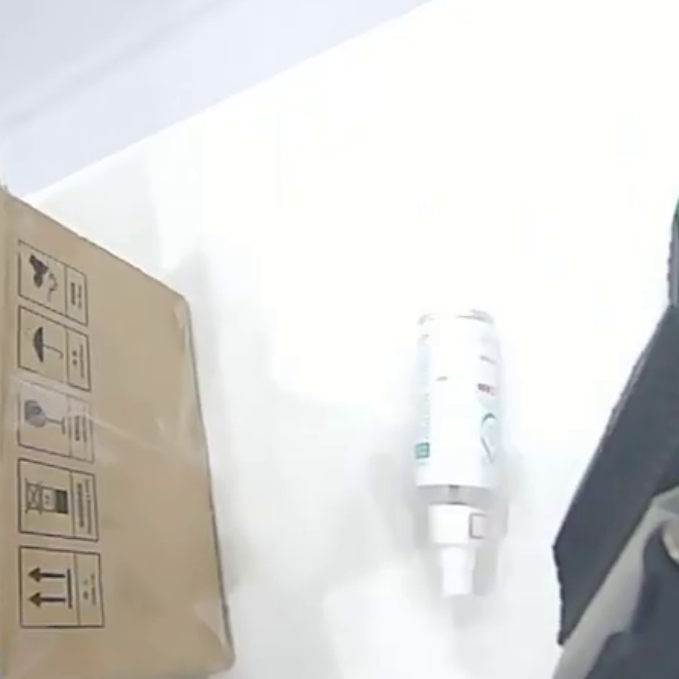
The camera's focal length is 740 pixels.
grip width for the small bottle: 39 millimeters
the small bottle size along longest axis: 128 millimeters
